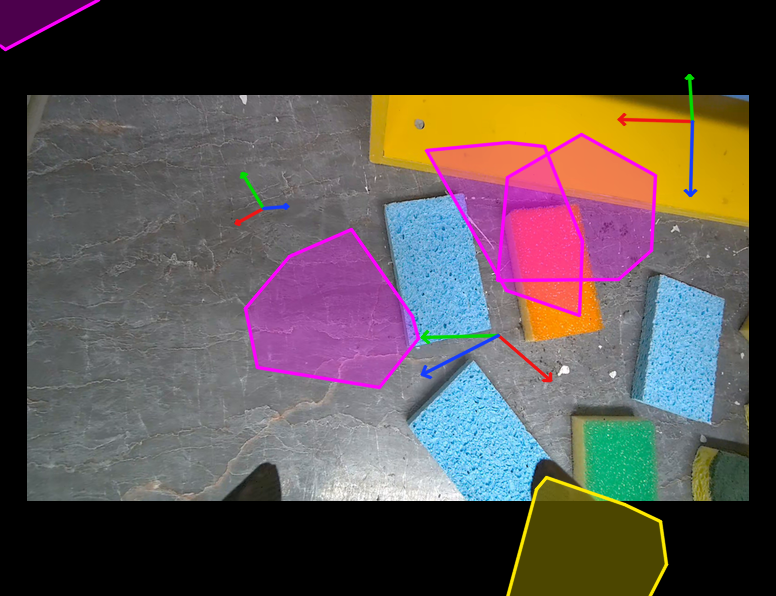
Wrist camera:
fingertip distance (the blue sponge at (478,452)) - 0.183 metres
